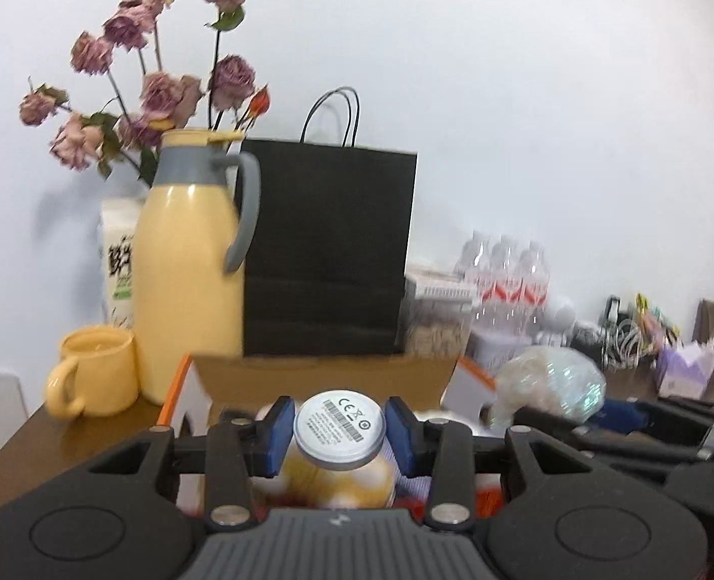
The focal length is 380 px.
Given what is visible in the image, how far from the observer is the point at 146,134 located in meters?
0.38

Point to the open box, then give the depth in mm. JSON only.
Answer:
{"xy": [323, 379], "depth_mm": 419}

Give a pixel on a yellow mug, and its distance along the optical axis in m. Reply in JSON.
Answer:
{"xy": [96, 372], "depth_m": 0.327}

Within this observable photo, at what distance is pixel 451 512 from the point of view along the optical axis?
59 millimetres

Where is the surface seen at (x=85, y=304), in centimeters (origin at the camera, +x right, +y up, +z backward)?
(-52.5, -2.0, -59.2)

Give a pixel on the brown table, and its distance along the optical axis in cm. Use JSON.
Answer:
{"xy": [42, 444], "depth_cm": 25.7}

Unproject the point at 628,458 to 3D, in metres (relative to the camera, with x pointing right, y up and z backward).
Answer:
(0.103, -0.061, -0.103)

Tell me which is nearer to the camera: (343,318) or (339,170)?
(339,170)

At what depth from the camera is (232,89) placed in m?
0.39

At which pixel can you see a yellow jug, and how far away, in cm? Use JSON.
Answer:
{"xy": [188, 278], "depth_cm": 36.6}

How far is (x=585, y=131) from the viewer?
660 millimetres

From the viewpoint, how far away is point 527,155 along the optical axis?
2.155ft

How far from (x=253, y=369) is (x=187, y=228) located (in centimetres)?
16.8

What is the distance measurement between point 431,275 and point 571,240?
1.266ft

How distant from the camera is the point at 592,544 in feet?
0.14

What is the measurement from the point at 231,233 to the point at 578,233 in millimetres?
698

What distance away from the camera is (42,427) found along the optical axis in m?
0.28

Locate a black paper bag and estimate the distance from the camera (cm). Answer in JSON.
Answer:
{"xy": [328, 248], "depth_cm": 53.2}

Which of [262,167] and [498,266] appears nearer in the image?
[262,167]

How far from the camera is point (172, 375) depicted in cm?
37.9

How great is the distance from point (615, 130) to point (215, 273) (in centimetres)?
89.0
